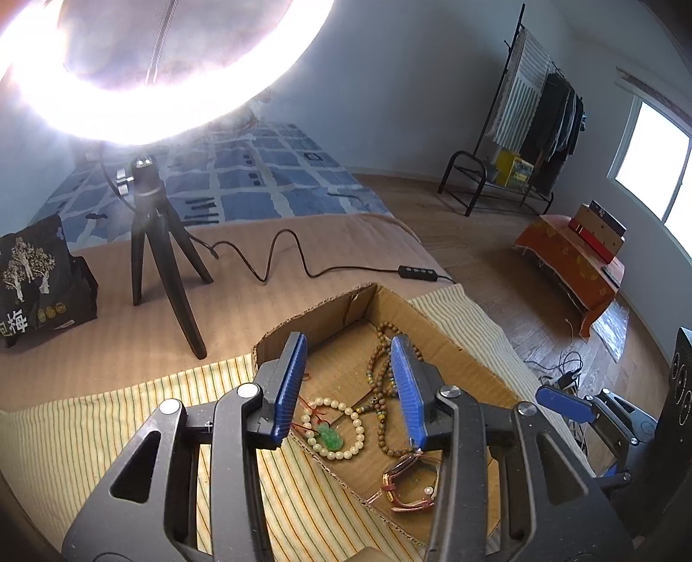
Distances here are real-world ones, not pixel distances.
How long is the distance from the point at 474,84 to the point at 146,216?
2.275 m

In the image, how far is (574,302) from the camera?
115.0 cm

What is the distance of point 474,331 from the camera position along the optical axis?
36.3 cm

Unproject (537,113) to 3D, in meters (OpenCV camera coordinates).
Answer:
(1.479, -1.245, 1.386)

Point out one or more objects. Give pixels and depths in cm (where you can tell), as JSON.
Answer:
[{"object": "cream bead bracelet", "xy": [357, 422]}, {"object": "black bag", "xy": [39, 277]}, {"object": "green pendant", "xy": [331, 437], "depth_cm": 21.1}, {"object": "black tripod", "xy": [152, 242], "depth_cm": 19.3}]

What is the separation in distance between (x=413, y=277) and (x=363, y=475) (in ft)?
1.027

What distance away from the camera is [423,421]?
0.067m

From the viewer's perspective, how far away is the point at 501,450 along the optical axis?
0.057m

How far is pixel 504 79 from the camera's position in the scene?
117.2 cm

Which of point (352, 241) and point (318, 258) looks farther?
point (352, 241)

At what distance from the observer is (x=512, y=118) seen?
4.500 ft

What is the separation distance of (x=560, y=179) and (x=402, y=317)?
3000 mm

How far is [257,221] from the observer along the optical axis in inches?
18.08

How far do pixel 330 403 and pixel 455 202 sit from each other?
189.2 centimetres

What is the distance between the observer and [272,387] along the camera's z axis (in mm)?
82

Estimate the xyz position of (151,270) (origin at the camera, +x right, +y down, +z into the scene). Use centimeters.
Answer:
(-28.4, -0.4, 31.4)

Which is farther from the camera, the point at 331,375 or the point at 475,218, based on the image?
the point at 475,218

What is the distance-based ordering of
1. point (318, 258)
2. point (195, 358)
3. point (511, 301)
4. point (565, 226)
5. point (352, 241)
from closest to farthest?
point (195, 358)
point (318, 258)
point (352, 241)
point (511, 301)
point (565, 226)
